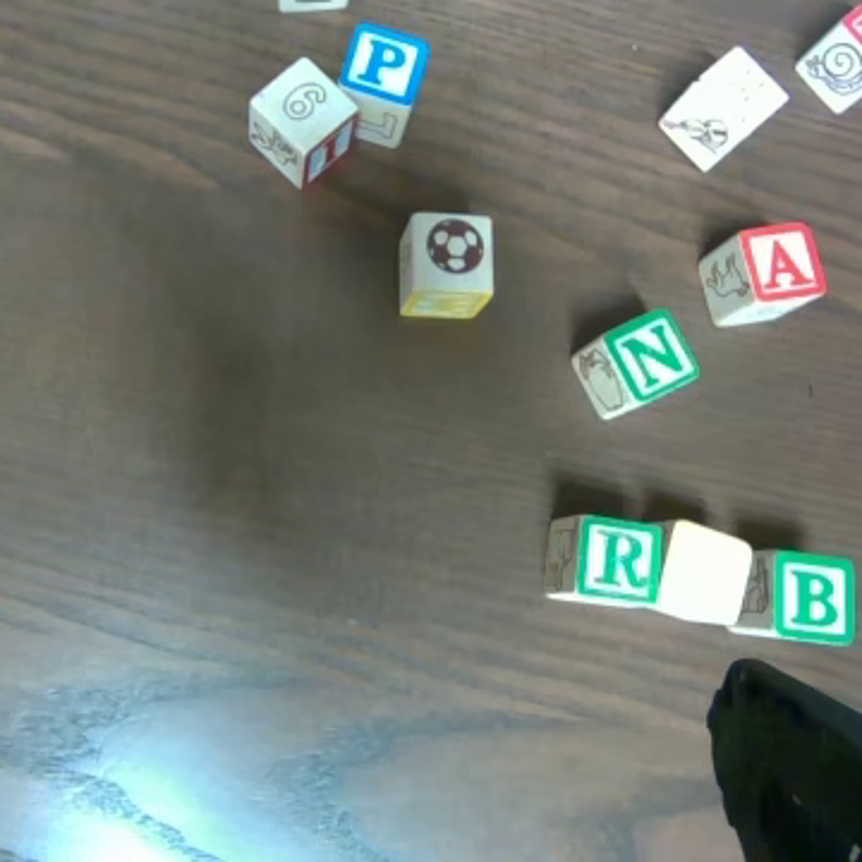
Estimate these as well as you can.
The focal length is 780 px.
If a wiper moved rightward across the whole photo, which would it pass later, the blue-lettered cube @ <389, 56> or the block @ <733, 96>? the block
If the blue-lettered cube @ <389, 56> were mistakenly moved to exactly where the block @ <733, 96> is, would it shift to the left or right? right
